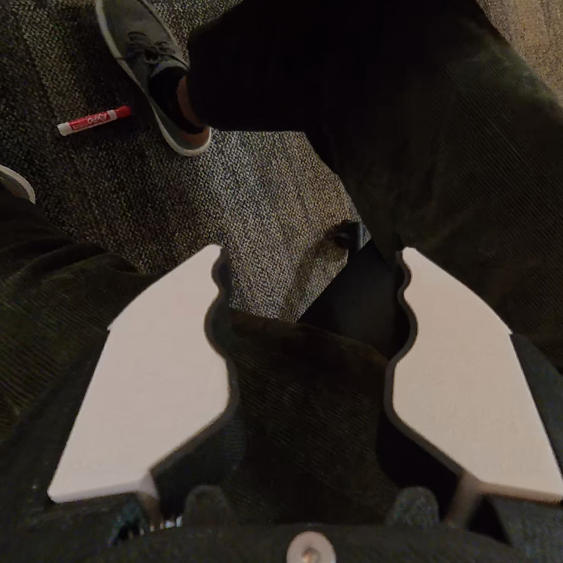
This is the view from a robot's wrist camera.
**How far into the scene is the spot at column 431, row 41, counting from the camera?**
28.7 centimeters

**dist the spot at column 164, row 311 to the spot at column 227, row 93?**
40.9 centimeters

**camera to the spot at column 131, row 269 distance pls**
28.3 centimeters

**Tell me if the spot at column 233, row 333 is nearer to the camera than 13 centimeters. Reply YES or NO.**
NO

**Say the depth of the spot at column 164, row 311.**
10.1 centimeters

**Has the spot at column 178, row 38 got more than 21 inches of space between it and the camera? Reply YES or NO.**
YES

